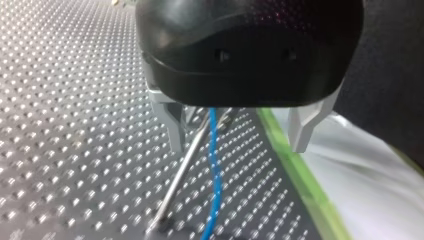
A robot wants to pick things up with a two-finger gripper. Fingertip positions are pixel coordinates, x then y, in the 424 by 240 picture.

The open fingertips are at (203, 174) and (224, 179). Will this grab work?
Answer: Yes

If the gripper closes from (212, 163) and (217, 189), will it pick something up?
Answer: No

